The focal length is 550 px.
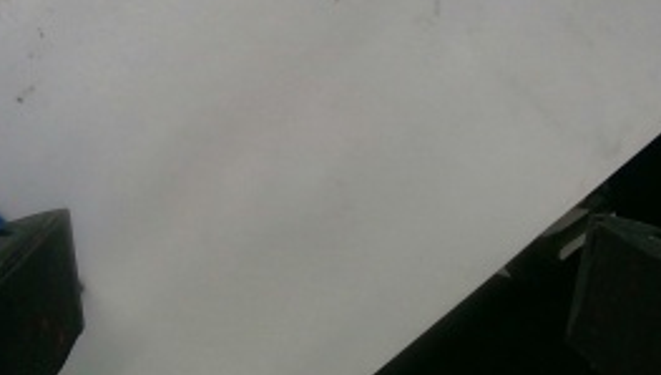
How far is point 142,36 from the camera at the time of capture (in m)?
0.228

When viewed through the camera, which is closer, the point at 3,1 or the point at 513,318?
the point at 3,1

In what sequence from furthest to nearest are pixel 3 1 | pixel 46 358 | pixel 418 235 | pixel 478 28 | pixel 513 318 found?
pixel 513 318, pixel 418 235, pixel 478 28, pixel 3 1, pixel 46 358

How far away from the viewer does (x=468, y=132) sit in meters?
0.263

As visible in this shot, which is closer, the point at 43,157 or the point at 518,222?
the point at 43,157

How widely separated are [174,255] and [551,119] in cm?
18.8

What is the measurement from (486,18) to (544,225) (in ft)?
0.339

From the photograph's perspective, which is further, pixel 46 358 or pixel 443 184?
pixel 443 184

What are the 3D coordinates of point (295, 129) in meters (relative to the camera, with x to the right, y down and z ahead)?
(-0.017, -0.026, 0.249)

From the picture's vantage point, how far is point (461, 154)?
0.869 ft

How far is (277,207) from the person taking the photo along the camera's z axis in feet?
0.842

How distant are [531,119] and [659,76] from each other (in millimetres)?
61

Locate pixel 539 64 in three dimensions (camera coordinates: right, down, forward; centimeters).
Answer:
(9.3, -5.6, 25.9)

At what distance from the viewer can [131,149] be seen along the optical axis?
0.238 m

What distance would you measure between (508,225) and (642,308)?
198 mm

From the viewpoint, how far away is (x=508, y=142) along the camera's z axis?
26.7cm

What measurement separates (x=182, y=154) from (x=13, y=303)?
177 mm

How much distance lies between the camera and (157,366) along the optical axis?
0.268 meters

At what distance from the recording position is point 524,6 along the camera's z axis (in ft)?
0.826

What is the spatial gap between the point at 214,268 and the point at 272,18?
0.389 ft

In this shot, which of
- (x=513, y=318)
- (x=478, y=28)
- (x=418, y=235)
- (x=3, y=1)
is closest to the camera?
(x=3, y=1)

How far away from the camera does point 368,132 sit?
0.255 m

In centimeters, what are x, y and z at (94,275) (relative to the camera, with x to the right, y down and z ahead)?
(-11.4, 4.2, 25.0)
